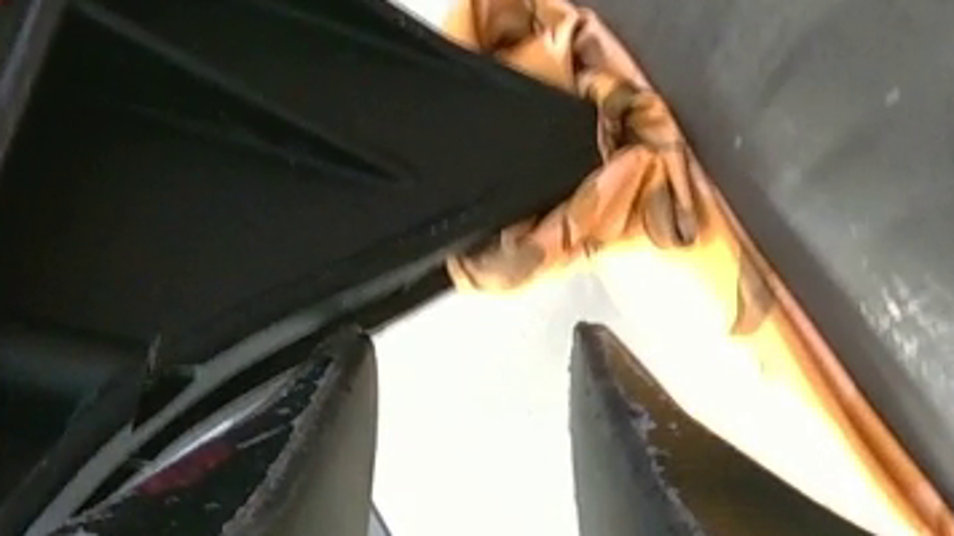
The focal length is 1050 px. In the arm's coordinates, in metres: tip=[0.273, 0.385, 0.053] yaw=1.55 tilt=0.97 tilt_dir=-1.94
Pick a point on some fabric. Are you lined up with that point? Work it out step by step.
Fabric: pixel (652, 199)
Where the gripper would land, going straight down: (663, 255)
Gap right in the image ≈ 0.004 m
Gap up in the image ≈ 0.015 m
Image right, in the arm's axes = (cos(yaw), sin(yaw)) = (cos(1.55), sin(1.55)) = (0.021, 1.000)
Image up, in the arm's axes = (-sin(yaw), cos(yaw)) = (-1.000, 0.021)
Move = gap right × image right + gap up × image up = 0.004 × (0.021, 1.000) + 0.015 × (-1.000, 0.021) = (-0.015, 0.004) m
Goal = tip + move = (0.273, 0.385) + (-0.015, 0.004) = (0.258, 0.389) m
Length of the move = √((-0.015)² + 0.004²) = 0.016 m
Lined up (within 0.02 m)? 0.016 < 0.02, so yes
